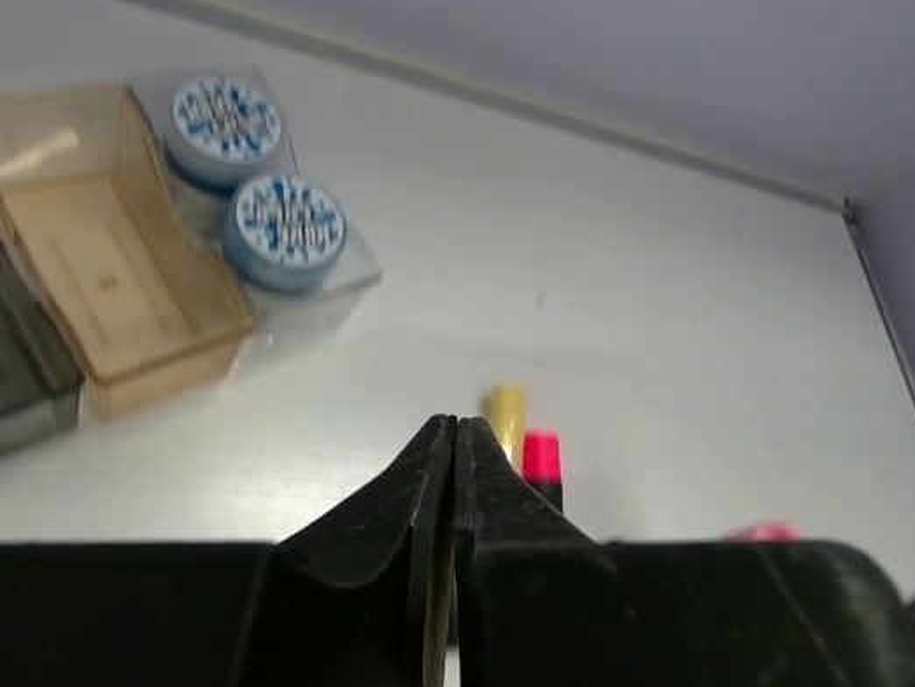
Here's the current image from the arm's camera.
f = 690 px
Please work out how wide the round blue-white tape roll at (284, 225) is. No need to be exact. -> ~0.06 m
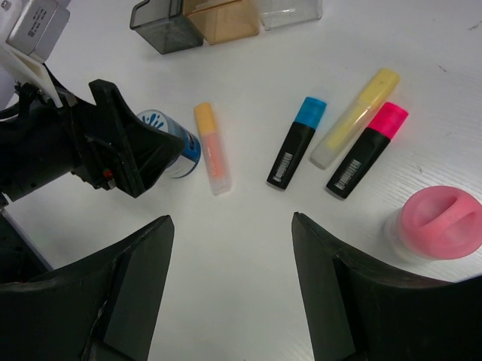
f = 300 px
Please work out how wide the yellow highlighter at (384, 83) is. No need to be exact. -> ~0.02 m
